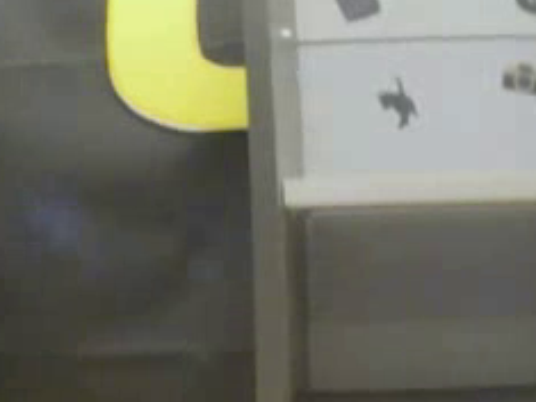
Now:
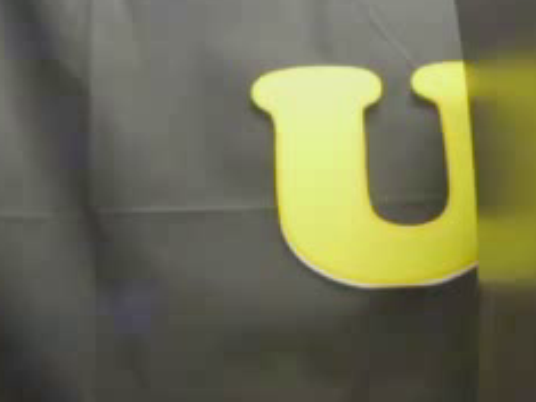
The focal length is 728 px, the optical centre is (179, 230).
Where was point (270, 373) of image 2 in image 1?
[101, 225]
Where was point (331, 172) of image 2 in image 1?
[162, 21]
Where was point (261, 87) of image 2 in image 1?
out of view
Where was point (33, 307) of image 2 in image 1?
out of view
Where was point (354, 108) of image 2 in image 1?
out of view
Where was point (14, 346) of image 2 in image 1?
out of view
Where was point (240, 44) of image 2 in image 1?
out of view
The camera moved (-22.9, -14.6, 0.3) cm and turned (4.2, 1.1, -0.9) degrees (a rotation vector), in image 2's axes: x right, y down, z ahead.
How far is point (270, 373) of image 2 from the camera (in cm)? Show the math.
In image 1: (101, 225)
Lens distortion: too large to triangulate
Estimated depth ~ 89.8 cm
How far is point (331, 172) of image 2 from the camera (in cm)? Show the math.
In image 1: (162, 21)
Lens distortion: too large to triangulate
Estimated depth ~ 89.5 cm
